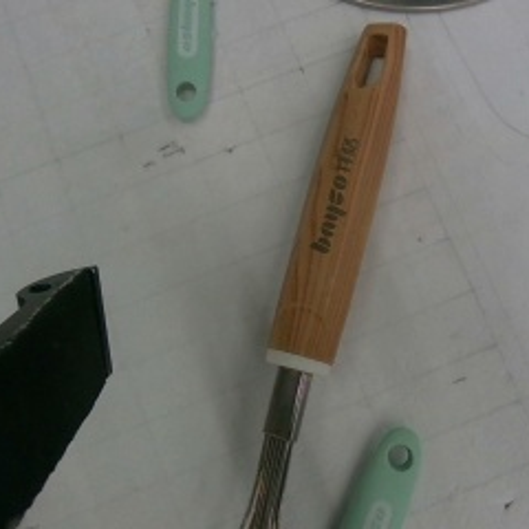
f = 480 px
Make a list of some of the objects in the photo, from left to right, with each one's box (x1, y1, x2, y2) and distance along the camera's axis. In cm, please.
- mint green handled utensil: [168, 0, 214, 121], 17.0 cm
- whisk with wooden handle: [242, 24, 406, 529], 14.6 cm
- mint green handled utensil: [339, 428, 421, 529], 14.8 cm

